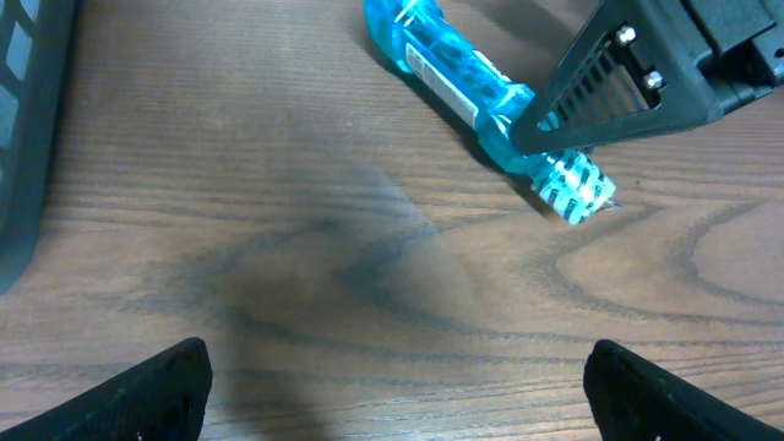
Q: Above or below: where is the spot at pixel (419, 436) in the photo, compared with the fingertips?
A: In the photo, the spot at pixel (419, 436) is below the fingertips.
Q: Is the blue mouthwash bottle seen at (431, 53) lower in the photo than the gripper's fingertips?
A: No.
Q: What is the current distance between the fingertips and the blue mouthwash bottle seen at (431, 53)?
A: The fingertips are 18.8 centimetres from the blue mouthwash bottle seen at (431, 53).
